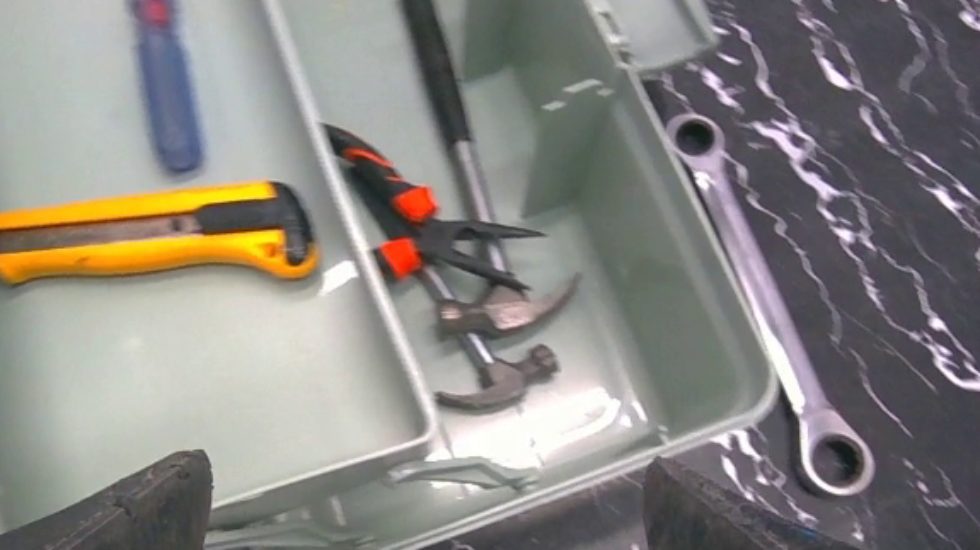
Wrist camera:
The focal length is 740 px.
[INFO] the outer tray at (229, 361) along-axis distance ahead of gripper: 0.100 m.
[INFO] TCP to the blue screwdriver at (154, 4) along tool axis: 0.234 m.
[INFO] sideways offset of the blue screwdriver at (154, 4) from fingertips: Left by 0.115 m.
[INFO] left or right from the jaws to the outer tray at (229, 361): Left.
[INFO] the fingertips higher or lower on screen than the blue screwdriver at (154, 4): Lower.
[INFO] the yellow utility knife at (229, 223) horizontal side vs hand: Left.
